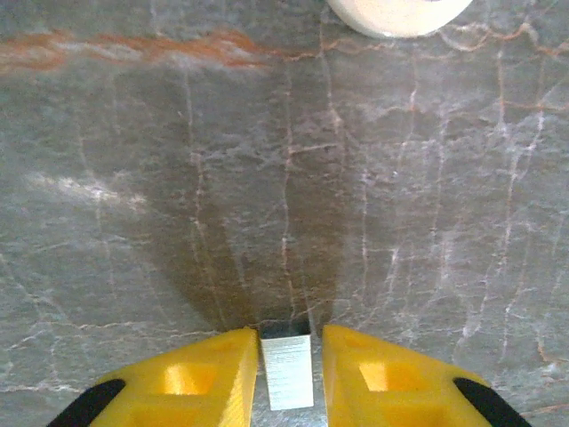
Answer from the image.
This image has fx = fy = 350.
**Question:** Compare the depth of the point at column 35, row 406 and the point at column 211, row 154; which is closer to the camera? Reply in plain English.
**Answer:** Of the point at column 35, row 406 and the point at column 211, row 154, nearest the camera position is the point at column 211, row 154.

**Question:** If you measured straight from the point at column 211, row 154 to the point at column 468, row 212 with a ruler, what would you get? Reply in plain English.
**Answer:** Straight-line distance, the point at column 211, row 154 to the point at column 468, row 212: 59 millimeters.

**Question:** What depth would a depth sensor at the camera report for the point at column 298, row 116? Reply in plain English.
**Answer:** The scene depth at the point at column 298, row 116 is 68 millimeters.

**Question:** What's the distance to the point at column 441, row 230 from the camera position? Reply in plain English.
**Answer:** The point at column 441, row 230 sits 82 millimeters from the camera.

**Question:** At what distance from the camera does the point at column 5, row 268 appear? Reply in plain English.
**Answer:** Seen from the camera, the point at column 5, row 268 lies at a depth of 77 millimeters.

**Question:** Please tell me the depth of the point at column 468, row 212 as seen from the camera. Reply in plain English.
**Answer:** In camera coordinates, the point at column 468, row 212 has a depth of 80 millimeters.

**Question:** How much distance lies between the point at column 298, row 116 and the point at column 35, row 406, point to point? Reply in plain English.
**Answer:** The point at column 35, row 406 lies at a distance from the point at column 298, row 116 of about 106 millimeters.

